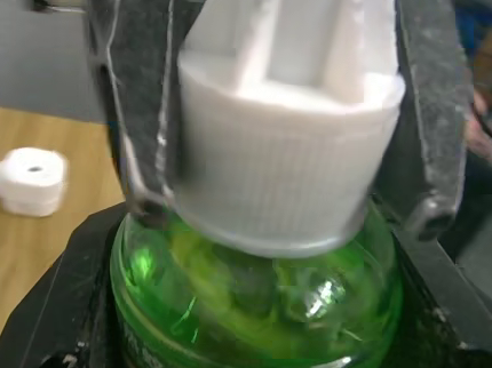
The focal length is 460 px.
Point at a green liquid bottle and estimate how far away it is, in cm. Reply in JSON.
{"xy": [253, 352], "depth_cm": 5.6}
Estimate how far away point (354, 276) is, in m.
0.060
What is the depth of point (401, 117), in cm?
5.9
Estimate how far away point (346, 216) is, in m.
0.056
